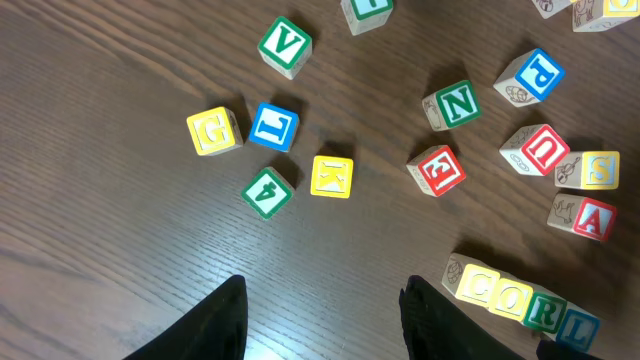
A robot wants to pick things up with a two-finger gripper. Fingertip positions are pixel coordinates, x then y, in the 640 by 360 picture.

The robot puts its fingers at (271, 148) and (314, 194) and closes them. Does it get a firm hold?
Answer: No

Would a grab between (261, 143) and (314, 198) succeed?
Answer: No

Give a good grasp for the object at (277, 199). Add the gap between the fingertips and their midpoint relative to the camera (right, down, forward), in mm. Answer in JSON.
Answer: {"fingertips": [[248, 213], [293, 168]], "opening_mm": 53, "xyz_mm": [-43, 8, 269]}

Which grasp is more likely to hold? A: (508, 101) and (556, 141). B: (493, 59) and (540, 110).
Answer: B

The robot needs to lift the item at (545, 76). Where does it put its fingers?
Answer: [[474, 67], [566, 89]]

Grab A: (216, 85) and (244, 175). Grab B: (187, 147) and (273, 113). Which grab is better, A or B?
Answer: A

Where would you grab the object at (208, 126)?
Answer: [[207, 177], [237, 89]]

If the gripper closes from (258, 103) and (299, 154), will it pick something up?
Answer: Yes

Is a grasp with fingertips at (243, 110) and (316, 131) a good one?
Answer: Yes

